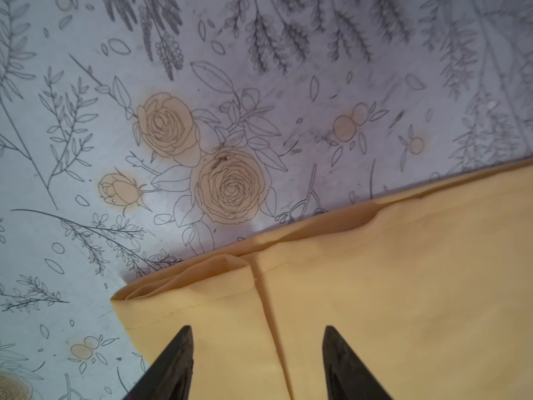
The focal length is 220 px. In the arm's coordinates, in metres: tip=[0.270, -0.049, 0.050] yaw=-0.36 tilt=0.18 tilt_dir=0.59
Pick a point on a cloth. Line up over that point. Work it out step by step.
Cloth: pixel (442, 272)
Going straight down, the gripper lands at: (250, 286)
Offset right in the picture ≈ 0.125 m
Offset up in the picture ≈ -0.004 m
Picture right, in the arm's axes = (cos(yaw), sin(yaw)) = (cos(-0.36), sin(-0.36)) = (0.936, -0.352)
Picture up, in the arm's axes = (-sin(yaw), cos(yaw)) = (0.352, 0.936)
Move = offset right * picture right + offset up * picture up = 0.125 * (0.936, -0.352) + (-0.004) * (0.352, 0.936) = (0.116, -0.048) m
Goal = tip + move = (0.270, -0.049) + (0.116, -0.048) = (0.386, -0.097) m
Length of the move = sqrt(0.116^2 + (-0.048)^2) = 0.126 m
Lined up already (within 0.02 m)? 0.126 >= 0.02, so no
